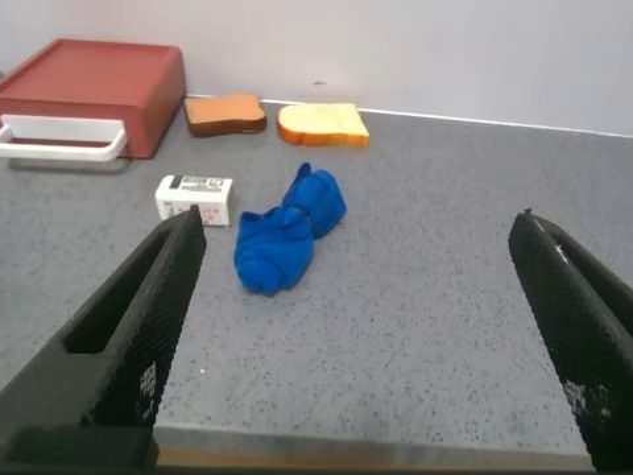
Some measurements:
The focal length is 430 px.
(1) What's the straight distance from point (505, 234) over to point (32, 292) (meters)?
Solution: Approximately 0.514 meters
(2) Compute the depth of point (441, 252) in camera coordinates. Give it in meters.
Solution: Approximately 0.482 meters
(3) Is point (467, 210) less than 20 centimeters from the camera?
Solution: No
